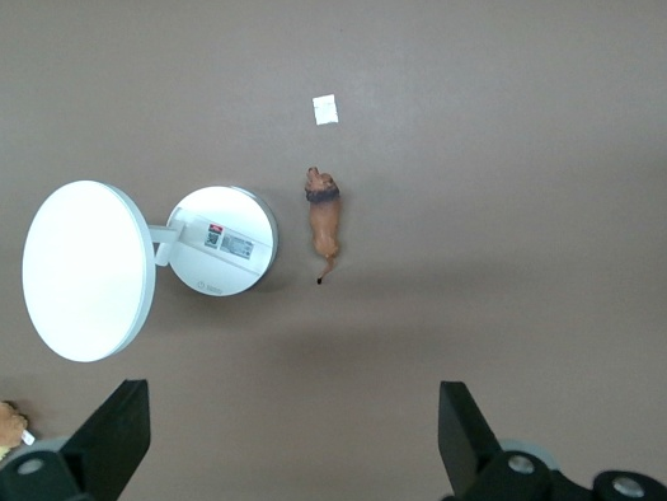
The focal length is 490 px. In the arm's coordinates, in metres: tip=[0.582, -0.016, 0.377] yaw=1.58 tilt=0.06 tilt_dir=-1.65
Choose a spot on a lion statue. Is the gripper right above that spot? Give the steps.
Lion statue: pixel (325, 219)
Where the gripper would land: (340, 233)
Error right in the picture ≈ -0.012 m
Error up in the picture ≈ 0.022 m
Picture right, in the arm's axes = (cos(yaw), sin(yaw)) = (cos(1.58), sin(1.58)) = (-0.009, 1.000)
Picture up, in the arm's axes = (-sin(yaw), cos(yaw)) = (-1.000, -0.009)
Move = error right × picture right + error up × picture up = -0.012 × (-0.009, 1.000) + 0.022 × (-1.000, -0.009) = (-0.022, -0.012) m
New position = tip + move = (0.582, -0.016) + (-0.022, -0.012) = (0.560, -0.028) m
Length of the move = √((-0.022)² + (-0.012)²) = 0.025 m
Lined up (within 0.02 m)? 0.025 ≥ 0.02, so no
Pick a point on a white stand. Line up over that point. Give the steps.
White stand: pixel (219, 240)
Where the gripper would land: (340, 233)
Error right in the picture ≈ -0.129 m
Error up in the picture ≈ -0.003 m
Picture right, in the arm's axes = (cos(yaw), sin(yaw)) = (cos(1.58), sin(1.58)) = (-0.009, 1.000)
Picture up, in the arm's axes = (-sin(yaw), cos(yaw)) = (-1.000, -0.009)
Move = error right × picture right + error up × picture up = -0.129 × (-0.009, 1.000) + (-0.003) × (-1.000, -0.009) = (0.004, -0.129) m
New position = tip + move = (0.582, -0.016) + (0.004, -0.129) = (0.586, -0.145) m
Length of the move = √(0.004² + (-0.129)²) = 0.129 m
Lined up before moving (within 0.02 m)? 0.129 ≥ 0.02, so no
